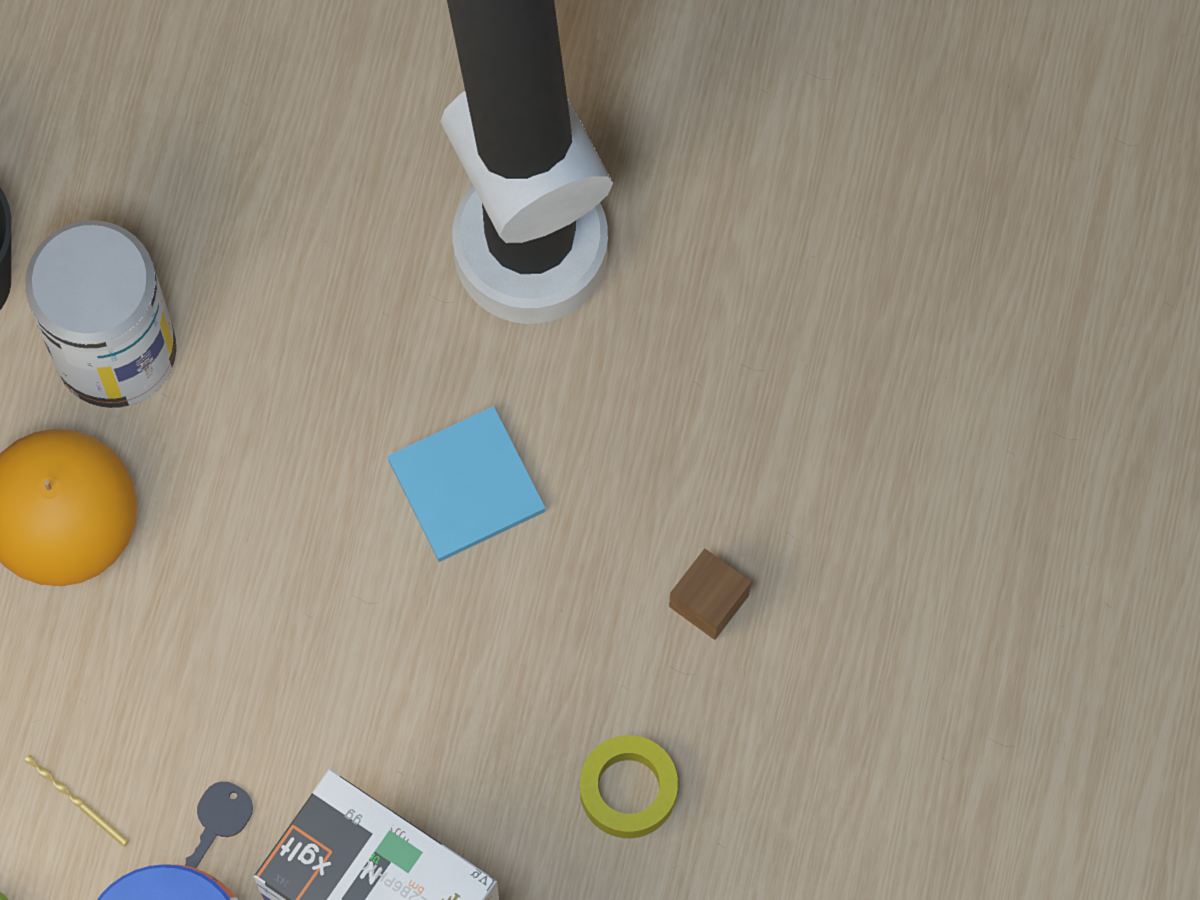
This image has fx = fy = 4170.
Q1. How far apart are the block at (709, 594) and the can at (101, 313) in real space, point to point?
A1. Approx. 35 cm.

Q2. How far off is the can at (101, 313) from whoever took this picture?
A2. Approx. 211 cm.

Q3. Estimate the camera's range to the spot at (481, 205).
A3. Approx. 222 cm.

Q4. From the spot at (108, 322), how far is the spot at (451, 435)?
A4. Approx. 21 cm.

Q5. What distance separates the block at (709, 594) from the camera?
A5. Approx. 216 cm.

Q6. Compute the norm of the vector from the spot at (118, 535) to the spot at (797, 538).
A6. Approx. 36 cm.

